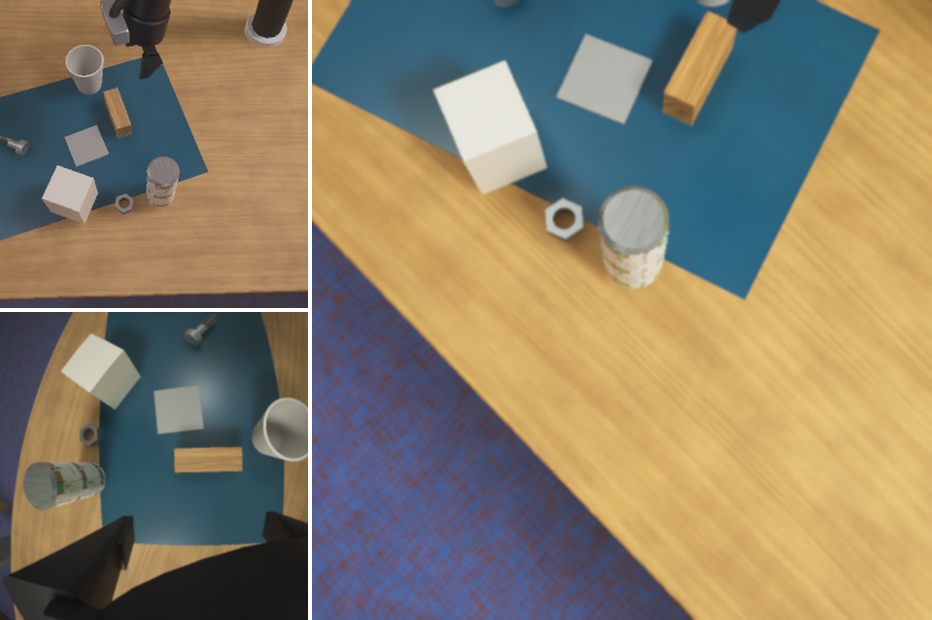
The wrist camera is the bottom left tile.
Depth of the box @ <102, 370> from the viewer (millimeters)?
231 mm.
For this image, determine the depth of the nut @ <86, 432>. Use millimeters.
322 mm.
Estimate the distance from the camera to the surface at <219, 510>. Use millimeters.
292 mm.
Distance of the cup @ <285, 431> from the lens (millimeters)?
253 mm.
